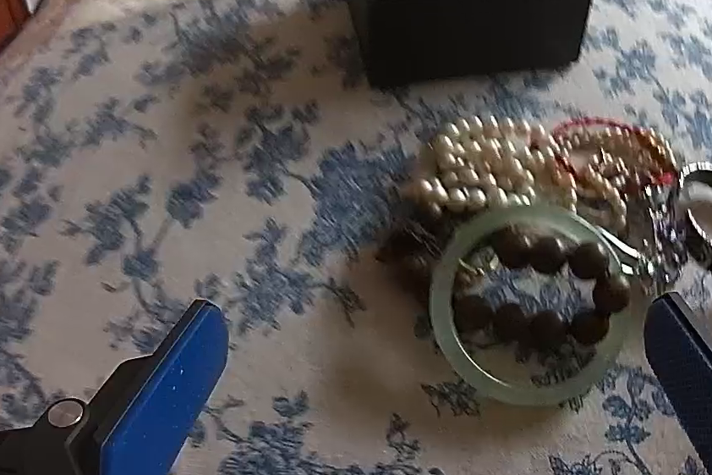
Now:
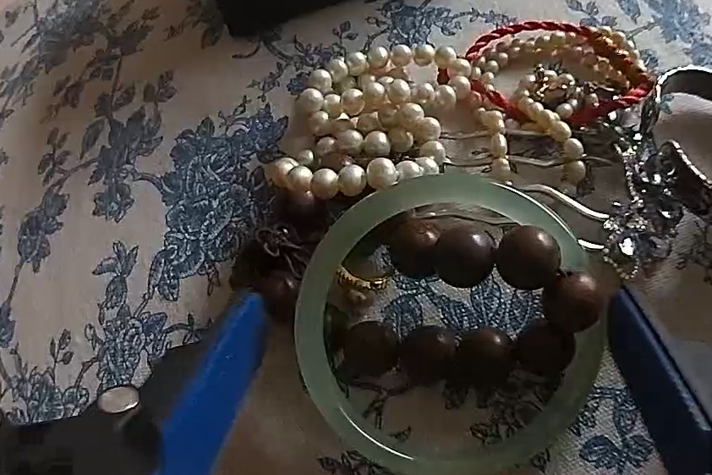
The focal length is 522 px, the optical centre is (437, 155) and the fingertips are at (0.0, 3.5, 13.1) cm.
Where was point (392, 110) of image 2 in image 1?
[501, 162]
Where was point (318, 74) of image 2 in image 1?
[448, 128]
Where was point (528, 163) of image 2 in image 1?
[587, 212]
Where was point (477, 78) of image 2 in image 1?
[557, 151]
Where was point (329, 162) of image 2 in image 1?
[457, 188]
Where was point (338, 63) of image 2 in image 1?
[463, 124]
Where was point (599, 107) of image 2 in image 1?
[640, 184]
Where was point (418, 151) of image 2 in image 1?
[516, 192]
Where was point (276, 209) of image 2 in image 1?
[411, 214]
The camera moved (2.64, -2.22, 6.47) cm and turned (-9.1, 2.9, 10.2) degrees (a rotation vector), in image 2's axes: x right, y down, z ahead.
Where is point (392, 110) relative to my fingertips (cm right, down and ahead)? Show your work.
In image 1: (501, 162)
Lens distortion: small
With the camera's turn undone = (501, 162) rotated by (9.1, -2.9, -10.2) degrees = (468, 70)
Shift in x = 468 - 392 = 76 px
Pixels from centre = 468 - 437 = 31 px
Depth = (focal length · move right - pixels from centre · move ahead) / shift = (522 · 2.64 - 31 · 6.47) / 76 = (1378.08 - 200.57) / 76 = 1177.51 / 76 = 15.5 cm
Right of the camera = (x - centre x) · depth / focal length = (392 - 437) · 15.5 / 522 = -1.3 cm
Down from the camera = (y - centre y) · depth / focal length = (110 - 155) · 15.5 / 522 = -1.3 cm
Offset = (right, down, depth) - fingertips = (-1.3, -1.3, 15.5) - (0.0, 3.5, 13.1) = (-1.3, -4.8, 2.4) cm
Is that point where the fingertips would close? no
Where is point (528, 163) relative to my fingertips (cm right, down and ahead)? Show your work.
In image 1: (587, 212)
Lens distortion: small
With the camera's turn undone = (587, 212) rotated by (9.1, -2.9, -10.2) degrees = (559, 104)
Shift in y = 104 - 163 = -59 px
Pixels from centre = 104 - 155 = -51 px
Depth = (focal length · move down - pixels from centre · move ahead) / shift = (522 · (-2.22) - (-51) · 6.47) / (-59) = (-1158.84 - (-329.97)) / (-59) = -828.87 / (-59) = 14.0 cm
Right of the camera = (x - centre x) · depth / focal length = (528 - 437) · 14.0 / 522 = 2.4 cm
Down from the camera = (y - centre y) · depth / focal length = (163 - 155) · 14.0 / 522 = 0.2 cm
Offset = (right, down, depth) - fingertips = (2.4, 0.2, 14.0) - (0.0, 3.5, 13.1) = (2.4, -3.3, 0.9) cm
Is that point where the fingertips would close? no
